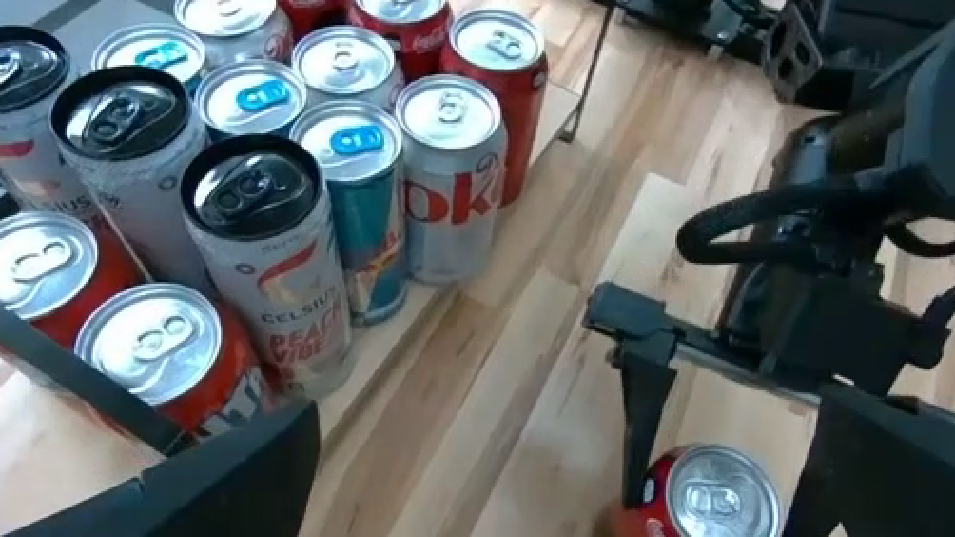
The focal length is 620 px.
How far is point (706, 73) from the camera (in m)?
0.620
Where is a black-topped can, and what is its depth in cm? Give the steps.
Pixel: (253, 195)
Edge pixels: (216, 285), (335, 250)
Span in pixels = √((335 - 216)² + (285 - 250)²) = 124 px
Actual span ≈ 5.0 cm
Distance = focal length × actual span / span in pixels = 620 × 5.0 / 124 = 25.0 cm
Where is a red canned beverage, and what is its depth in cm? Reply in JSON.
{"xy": [160, 341], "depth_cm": 24.1}
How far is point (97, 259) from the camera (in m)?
0.255
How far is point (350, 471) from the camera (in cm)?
8.8
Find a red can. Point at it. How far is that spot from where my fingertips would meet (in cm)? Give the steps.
Where the fingertips would meet: at (550, 429), depth ≈ 11.0 cm
Red can: at (402, 10), depth ≈ 35.5 cm
Ahead = object depth - fingertip depth = 35.5 - 11.0 = 24.5 cm
Right of the fingertips ≈ -6.2 cm
Down from the fingertips ≈ -19.8 cm
Total distance = √(ahead² + right² + down²) = √(24.5² + (-6.2)² + (-19.8)²) = 32.1 cm
